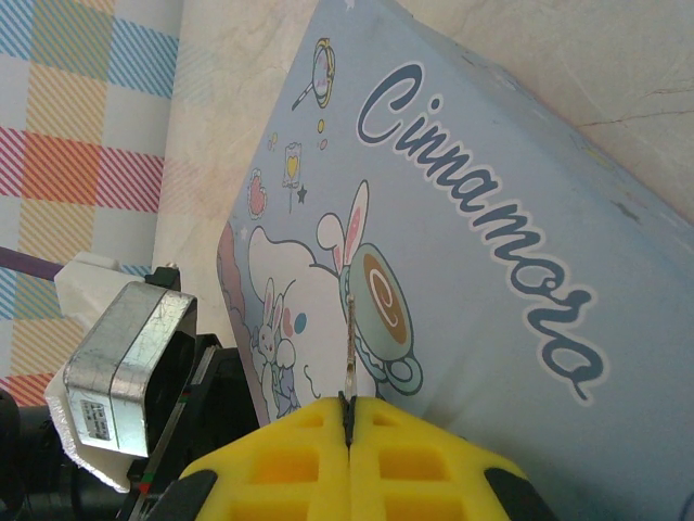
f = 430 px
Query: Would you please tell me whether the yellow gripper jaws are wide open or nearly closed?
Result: The yellow gripper jaws are nearly closed.
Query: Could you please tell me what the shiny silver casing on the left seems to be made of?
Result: Metal
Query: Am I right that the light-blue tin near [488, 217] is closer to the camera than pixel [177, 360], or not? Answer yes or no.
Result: yes
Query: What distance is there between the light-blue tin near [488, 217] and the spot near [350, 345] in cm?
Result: 4.3 cm
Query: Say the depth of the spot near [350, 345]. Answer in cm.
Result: 10.0 cm
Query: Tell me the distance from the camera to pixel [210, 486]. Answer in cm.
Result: 6.0 cm
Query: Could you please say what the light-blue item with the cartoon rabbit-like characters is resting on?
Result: It is resting on a cream, marble-patterned surface.
